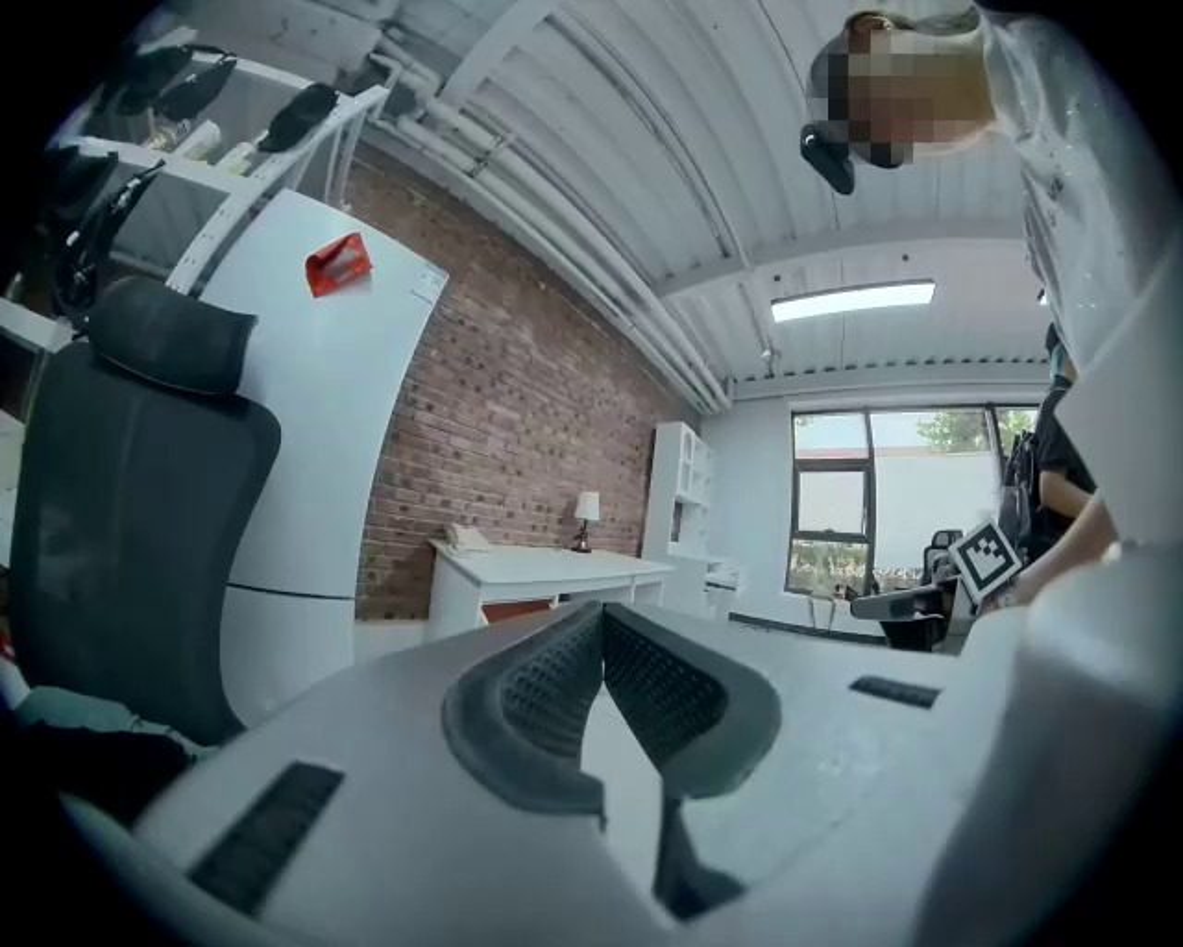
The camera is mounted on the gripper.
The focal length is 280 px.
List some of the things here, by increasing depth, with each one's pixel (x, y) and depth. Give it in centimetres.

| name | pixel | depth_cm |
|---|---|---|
| white desk | [461, 587] | 85.0 |
| table lamp | [586, 509] | 169.0 |
| white bookshelf | [681, 485] | 231.8 |

